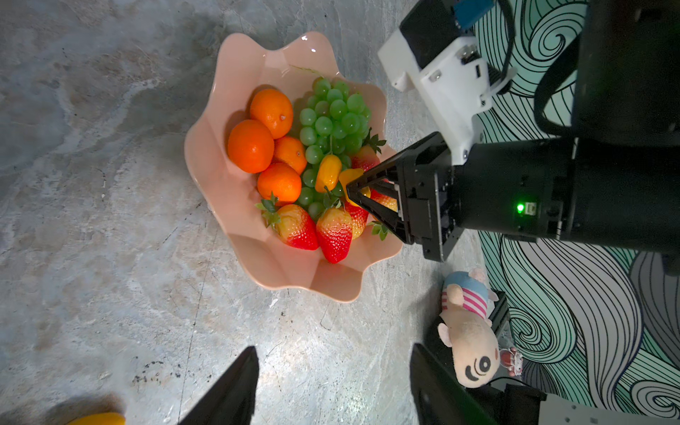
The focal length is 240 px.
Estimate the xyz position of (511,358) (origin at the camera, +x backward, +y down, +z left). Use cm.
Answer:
(-55.1, 30.3, -41.0)

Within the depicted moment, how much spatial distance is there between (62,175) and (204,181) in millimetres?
101

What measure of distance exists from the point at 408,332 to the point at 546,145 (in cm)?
33.1

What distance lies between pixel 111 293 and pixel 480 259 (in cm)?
66.2

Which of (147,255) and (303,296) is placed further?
(303,296)

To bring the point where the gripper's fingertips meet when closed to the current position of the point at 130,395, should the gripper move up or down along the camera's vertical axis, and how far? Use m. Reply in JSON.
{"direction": "down", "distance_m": 0.075}

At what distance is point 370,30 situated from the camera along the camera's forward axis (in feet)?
1.33

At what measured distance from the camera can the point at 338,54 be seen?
353 mm

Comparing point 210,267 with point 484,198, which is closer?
point 484,198

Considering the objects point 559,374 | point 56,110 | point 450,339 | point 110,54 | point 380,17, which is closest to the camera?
point 56,110

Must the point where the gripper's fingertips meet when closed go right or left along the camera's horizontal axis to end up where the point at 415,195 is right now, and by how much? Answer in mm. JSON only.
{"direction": "right", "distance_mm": 53}

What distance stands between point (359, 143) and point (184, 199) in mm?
181

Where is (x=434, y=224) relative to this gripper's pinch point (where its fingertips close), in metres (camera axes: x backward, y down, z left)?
(-0.055, -0.047, -0.063)

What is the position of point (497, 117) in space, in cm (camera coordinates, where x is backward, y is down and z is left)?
(-56.8, -22.5, -38.9)

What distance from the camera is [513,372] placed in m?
0.54

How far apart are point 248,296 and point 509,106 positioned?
65.6 centimetres

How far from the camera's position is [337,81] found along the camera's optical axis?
27.4 cm

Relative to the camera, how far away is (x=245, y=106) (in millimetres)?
225

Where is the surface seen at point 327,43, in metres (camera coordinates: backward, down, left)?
(-0.249, -0.171, 0.007)

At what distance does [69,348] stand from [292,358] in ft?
0.59

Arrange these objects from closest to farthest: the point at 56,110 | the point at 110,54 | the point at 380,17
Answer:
the point at 56,110 → the point at 110,54 → the point at 380,17

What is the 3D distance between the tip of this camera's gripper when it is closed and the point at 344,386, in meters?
0.26

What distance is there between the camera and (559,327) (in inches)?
23.07

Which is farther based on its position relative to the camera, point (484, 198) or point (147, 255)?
point (147, 255)

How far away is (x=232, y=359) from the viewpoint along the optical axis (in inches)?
8.91

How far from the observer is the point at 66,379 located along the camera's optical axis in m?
0.16

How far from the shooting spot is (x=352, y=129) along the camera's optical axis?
24.3 cm
